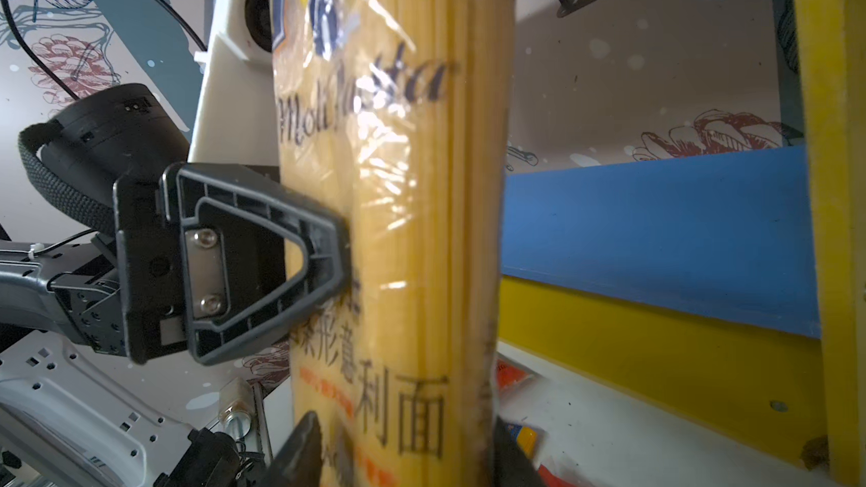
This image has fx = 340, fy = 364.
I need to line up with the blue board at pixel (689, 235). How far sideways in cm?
right: 24.1 centimetres
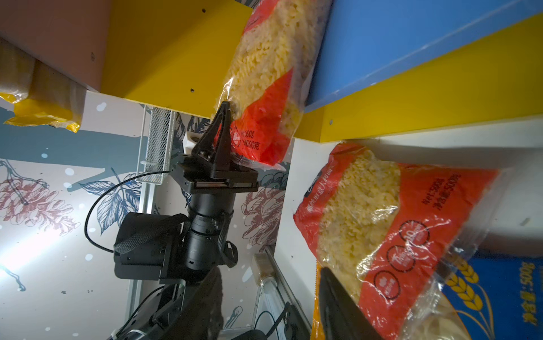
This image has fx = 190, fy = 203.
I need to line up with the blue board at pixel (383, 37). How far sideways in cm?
right: 7.1 centimetres
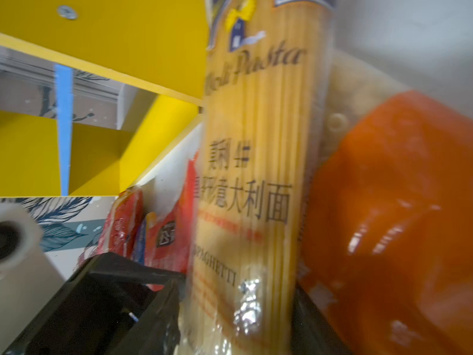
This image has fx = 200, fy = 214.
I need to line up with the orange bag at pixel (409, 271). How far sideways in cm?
right: 5.6 centimetres
